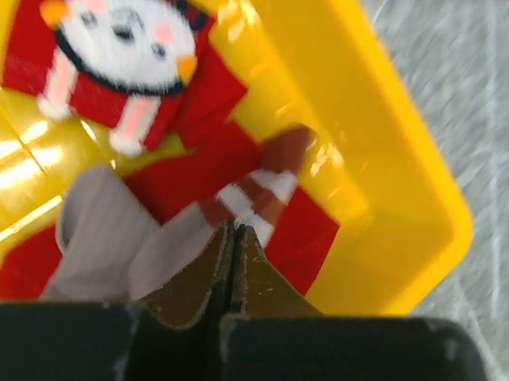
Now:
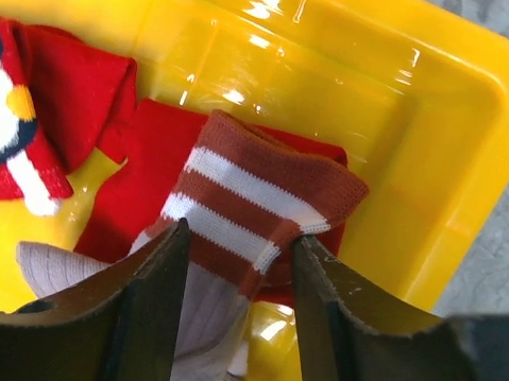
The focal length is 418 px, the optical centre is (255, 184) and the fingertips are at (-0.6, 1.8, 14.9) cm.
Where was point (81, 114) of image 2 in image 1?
[194, 101]
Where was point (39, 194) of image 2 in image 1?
[135, 135]
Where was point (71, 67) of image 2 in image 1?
[210, 69]
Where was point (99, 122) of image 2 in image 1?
[200, 114]
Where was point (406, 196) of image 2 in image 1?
[372, 268]
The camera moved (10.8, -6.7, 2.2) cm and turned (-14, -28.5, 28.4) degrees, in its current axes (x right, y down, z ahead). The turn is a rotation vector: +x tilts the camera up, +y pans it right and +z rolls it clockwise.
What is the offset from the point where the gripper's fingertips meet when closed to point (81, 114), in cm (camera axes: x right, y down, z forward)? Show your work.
Match in image 1: (194, 101)
Lens distortion: small
Corrected for the turn = (194, 101) rotated by (14, 28.5, -28.4) degrees = (339, -24)
Disparity in x = 339 - 81 = 258 px
Pixels from centre = 339 - 255 = 84 px
Depth = (focal length * move right - pixels from centre * move ahead) / disparity = (418 * 10.8 - 84 * 2.2) / 258 = (4514.4 - 184.8) / 258 = 4329.6 / 258 = 16.8 cm
Right of the camera = (x - centre x) * depth / focal length = (81 - 255) * 16.8 / 418 = -7.0 cm
Down from the camera = (y - centre y) * depth / focal length = (114 - 184) * 16.8 / 418 = -2.8 cm
Offset = (right, down, depth) - fingertips = (-7.0, -2.8, 16.8) - (-0.6, 1.8, 14.9) = (-6.4, -4.6, 1.9) cm
Between the fingers? no
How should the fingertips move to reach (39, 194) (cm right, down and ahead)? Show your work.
Match in image 1: (135, 135)
Lens distortion: small
Corrected for the turn = (135, 135) rotated by (14, 28.5, -28.4) degrees = (304, 45)
Disparity in x = 304 - 39 = 265 px
Pixels from centre = 304 - 255 = 49 px
Depth = (focal length * move right - pixels from centre * move ahead) / disparity = (418 * 10.8 - 49 * 2.2) / 265 = (4514.4 - 107.8) / 265 = 4406.6 / 265 = 16.6 cm
Right of the camera = (x - centre x) * depth / focal length = (39 - 255) * 16.6 / 418 = -8.6 cm
Down from the camera = (y - centre y) * depth / focal length = (194 - 184) * 16.6 / 418 = 0.4 cm
Offset = (right, down, depth) - fingertips = (-8.6, 0.4, 16.6) - (-0.6, 1.8, 14.9) = (-8.0, -1.4, 1.7) cm
Between the fingers? no
